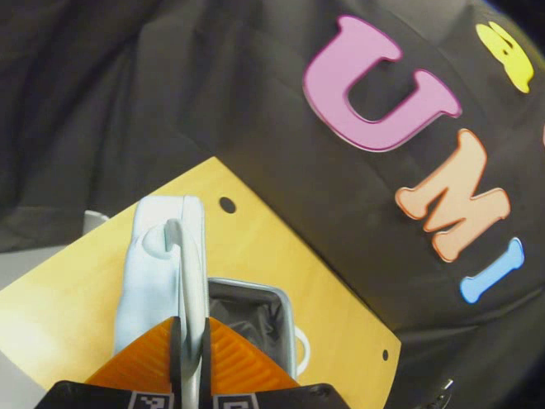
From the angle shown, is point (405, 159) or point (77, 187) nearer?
point (405, 159)

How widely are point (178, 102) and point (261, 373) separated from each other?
0.72 metres

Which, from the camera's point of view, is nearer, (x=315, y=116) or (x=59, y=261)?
(x=59, y=261)

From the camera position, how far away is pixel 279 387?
3.01 inches

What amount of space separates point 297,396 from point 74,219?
1050 mm

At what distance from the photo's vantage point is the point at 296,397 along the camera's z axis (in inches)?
2.57

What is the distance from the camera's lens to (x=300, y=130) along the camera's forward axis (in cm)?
54.7

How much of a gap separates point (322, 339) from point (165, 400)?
2.025 ft

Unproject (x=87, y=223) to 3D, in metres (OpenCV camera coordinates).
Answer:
(-0.749, 0.085, 0.882)

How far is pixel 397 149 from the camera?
45.1 cm

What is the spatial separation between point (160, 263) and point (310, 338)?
50.6 centimetres

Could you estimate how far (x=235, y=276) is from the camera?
510 millimetres

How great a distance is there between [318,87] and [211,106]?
0.29m

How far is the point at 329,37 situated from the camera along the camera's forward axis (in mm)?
394

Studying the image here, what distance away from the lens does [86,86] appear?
472 millimetres

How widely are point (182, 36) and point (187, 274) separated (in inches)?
25.95

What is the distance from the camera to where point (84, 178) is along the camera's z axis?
0.75 m

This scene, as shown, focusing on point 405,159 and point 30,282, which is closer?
point 30,282

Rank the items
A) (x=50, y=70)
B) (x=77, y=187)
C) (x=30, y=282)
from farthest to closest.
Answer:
(x=77, y=187) > (x=50, y=70) > (x=30, y=282)

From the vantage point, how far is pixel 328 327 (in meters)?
0.60

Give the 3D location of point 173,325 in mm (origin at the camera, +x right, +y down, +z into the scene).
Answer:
(-47, 71, 115)

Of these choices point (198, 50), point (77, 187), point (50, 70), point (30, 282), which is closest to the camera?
point (30, 282)

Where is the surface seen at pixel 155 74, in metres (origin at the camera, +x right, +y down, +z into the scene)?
(-0.280, -0.399, 0.572)
